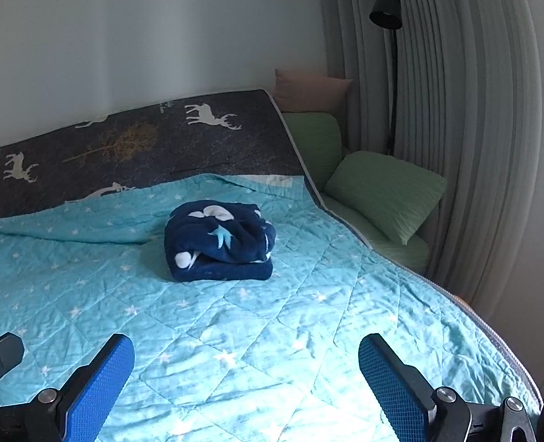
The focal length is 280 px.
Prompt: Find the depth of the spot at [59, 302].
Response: 42.3 centimeters

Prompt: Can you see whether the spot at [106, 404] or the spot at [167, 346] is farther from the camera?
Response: the spot at [167, 346]

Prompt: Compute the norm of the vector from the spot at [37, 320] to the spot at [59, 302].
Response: 6.4 centimeters

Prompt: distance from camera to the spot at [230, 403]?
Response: 27.0 centimeters

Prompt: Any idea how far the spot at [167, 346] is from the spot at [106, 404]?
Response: 31.0 centimeters

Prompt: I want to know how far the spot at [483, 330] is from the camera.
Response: 42.6 centimeters

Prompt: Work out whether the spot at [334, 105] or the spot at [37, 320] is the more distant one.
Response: the spot at [334, 105]

